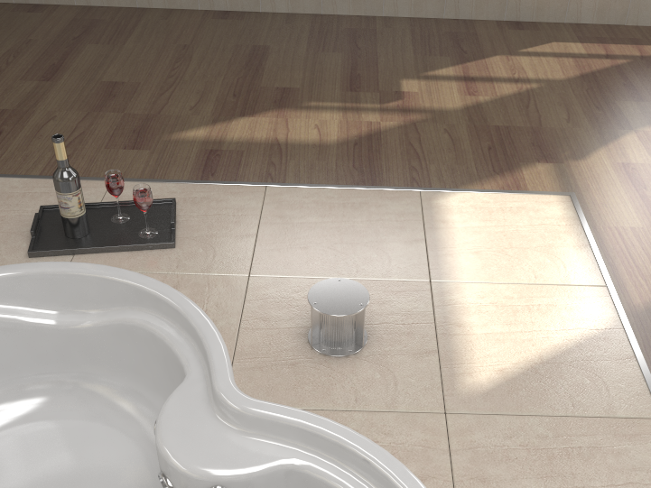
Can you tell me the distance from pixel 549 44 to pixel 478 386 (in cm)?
237

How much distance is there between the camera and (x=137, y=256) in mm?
2283

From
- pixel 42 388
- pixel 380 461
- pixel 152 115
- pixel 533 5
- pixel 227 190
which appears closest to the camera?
pixel 380 461

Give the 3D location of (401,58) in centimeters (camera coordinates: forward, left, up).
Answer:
(357, -34, 82)

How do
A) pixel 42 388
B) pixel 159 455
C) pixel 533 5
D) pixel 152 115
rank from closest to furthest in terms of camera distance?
pixel 159 455 → pixel 42 388 → pixel 152 115 → pixel 533 5

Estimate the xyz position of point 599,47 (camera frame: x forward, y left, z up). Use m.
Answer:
(3.73, -1.28, 0.92)

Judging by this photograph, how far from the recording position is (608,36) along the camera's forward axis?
3.85 m

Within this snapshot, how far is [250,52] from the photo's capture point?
359 centimetres

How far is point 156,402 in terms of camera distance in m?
2.25

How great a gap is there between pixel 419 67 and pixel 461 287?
5.18 feet

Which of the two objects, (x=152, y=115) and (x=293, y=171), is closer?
(x=293, y=171)

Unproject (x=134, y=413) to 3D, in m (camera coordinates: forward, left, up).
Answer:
(2.28, 0.54, -0.48)

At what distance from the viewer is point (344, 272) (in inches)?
87.7

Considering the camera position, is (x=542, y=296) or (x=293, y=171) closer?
(x=542, y=296)

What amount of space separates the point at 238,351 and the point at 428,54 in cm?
210

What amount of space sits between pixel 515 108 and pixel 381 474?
6.32 feet

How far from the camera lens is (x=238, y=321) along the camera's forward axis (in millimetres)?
2047

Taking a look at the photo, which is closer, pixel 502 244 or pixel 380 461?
pixel 380 461

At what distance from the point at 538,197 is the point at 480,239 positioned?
1.10ft

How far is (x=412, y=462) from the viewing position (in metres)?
1.67

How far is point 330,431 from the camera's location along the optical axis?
1.71 m

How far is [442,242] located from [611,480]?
92 cm

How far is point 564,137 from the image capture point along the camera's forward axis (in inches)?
116
